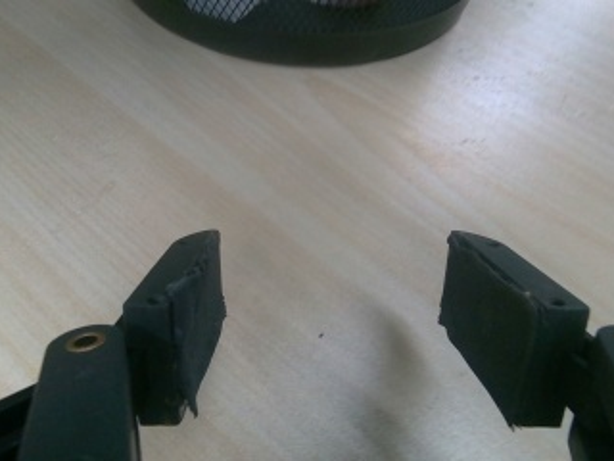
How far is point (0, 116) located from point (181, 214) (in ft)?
0.257

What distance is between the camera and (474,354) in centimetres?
8.4

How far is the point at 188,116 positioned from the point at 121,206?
0.044 meters

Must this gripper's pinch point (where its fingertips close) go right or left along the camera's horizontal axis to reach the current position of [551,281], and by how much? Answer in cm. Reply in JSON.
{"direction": "right", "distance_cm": 3.8}

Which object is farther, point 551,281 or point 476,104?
point 476,104

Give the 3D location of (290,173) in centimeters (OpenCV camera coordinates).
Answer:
(-0.6, -2.0, 14.7)

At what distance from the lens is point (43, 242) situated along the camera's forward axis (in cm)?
12.4

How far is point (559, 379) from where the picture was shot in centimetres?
6.9

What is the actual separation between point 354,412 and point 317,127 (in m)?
0.100

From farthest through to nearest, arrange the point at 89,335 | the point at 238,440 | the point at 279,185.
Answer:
the point at 279,185 → the point at 238,440 → the point at 89,335

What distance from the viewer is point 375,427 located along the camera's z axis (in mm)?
110

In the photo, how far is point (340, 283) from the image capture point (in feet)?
0.422

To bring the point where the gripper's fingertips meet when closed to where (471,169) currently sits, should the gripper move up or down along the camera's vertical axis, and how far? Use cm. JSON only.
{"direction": "up", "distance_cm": 3.1}

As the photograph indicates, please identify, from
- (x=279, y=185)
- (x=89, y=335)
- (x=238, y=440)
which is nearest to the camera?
(x=89, y=335)

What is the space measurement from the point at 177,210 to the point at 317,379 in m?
0.069

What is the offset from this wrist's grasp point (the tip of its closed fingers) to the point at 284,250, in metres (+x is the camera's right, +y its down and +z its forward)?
(-0.012, -0.002, 0.020)

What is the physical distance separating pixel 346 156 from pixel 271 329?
70 millimetres

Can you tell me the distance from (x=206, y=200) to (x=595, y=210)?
0.140 m

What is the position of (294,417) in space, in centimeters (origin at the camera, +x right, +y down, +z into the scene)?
(-0.3, 4.9, 10.9)

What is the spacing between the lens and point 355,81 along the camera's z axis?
0.173 metres

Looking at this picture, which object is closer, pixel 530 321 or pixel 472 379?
pixel 530 321

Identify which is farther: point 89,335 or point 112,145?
point 112,145

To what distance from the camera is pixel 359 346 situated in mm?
120

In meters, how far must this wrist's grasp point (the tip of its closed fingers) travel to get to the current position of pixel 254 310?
0.027

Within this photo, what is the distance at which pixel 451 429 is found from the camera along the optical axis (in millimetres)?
112

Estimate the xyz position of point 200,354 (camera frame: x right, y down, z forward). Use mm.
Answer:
(-20, 23, 78)

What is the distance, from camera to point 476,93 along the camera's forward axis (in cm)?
17.8
